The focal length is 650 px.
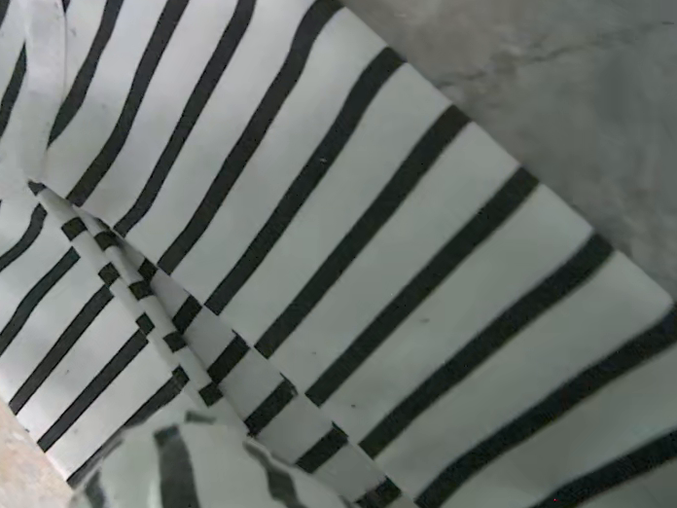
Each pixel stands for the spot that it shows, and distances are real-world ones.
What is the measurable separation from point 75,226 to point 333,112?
94 mm

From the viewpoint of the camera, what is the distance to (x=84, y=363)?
214mm

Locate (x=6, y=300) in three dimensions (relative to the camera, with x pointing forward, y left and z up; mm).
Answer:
(219, 121, -16)

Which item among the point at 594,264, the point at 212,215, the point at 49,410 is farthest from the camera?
the point at 49,410

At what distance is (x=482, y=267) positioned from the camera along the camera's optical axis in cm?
15.5

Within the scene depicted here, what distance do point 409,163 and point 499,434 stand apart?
61mm

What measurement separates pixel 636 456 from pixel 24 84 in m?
0.18

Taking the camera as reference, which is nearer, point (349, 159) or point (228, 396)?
point (349, 159)

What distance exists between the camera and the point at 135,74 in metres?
0.17

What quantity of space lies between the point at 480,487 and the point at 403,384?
0.03 meters

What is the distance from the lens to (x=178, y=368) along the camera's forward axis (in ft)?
0.64

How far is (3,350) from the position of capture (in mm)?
228

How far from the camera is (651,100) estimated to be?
0.14 meters

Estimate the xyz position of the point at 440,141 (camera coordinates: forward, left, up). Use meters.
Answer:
(0.151, -0.020, 0.023)

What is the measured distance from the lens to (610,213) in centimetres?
14.7

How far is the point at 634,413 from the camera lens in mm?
154

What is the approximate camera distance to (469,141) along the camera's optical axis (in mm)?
150

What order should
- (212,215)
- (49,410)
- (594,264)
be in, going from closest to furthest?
1. (594,264)
2. (212,215)
3. (49,410)

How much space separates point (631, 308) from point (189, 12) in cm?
11.5

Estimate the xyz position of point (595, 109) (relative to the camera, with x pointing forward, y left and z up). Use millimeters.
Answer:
(141, -47, 26)

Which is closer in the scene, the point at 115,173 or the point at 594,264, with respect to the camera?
the point at 594,264

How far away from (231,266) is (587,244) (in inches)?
3.32

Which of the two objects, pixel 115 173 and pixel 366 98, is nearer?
pixel 366 98
